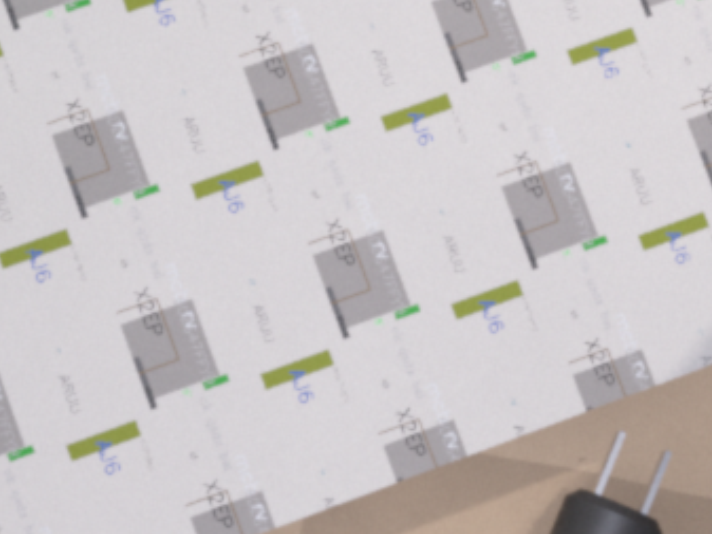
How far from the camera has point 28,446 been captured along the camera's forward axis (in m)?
0.446

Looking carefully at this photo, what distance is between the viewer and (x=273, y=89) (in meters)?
0.458

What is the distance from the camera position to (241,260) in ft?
1.486

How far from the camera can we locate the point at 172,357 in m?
0.449

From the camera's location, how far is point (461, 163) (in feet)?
1.502

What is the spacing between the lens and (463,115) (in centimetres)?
45.9

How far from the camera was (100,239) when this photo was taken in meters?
0.452
